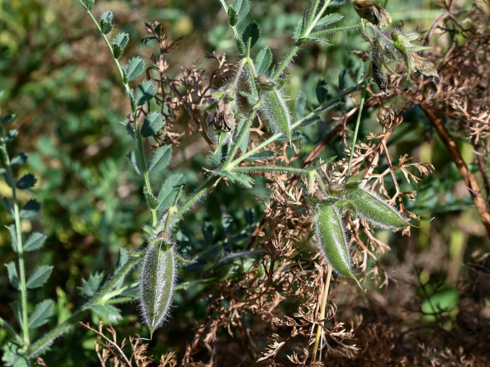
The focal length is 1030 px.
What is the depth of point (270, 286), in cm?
27.4
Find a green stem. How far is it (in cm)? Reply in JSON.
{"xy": [132, 106], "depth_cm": 25.6}
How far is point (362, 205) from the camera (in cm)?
25.2
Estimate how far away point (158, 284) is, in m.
0.25
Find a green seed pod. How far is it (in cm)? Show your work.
Position in the image: (157, 281)
Edges: (151, 334), (163, 231)
Span in the image = sqrt((163 - 151)^2 + (334 - 231)^2) = 104 px
Real span: about 2.5 cm
Depth = focal length * real span / span in the image = 1030 * 2.5 / 104 = 24.8 cm
